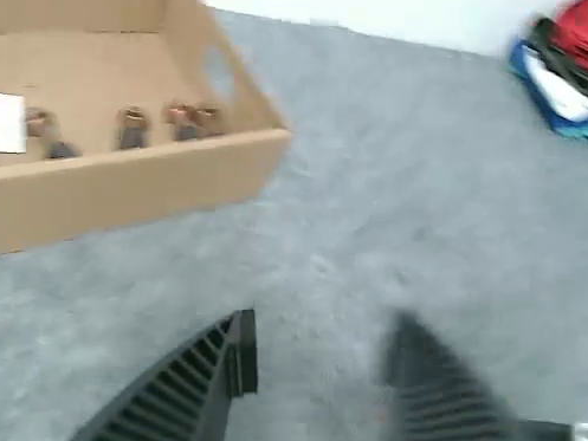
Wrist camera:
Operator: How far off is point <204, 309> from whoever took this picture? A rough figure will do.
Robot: Roughly 0.32 metres
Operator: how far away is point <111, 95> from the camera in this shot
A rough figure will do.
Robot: Roughly 0.39 metres
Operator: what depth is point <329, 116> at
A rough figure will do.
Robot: Roughly 0.48 metres
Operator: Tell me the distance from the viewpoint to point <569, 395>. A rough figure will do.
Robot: Roughly 0.40 metres
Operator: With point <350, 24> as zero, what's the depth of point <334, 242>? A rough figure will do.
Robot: Roughly -0.19 metres
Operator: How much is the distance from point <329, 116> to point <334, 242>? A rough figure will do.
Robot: Roughly 0.14 metres
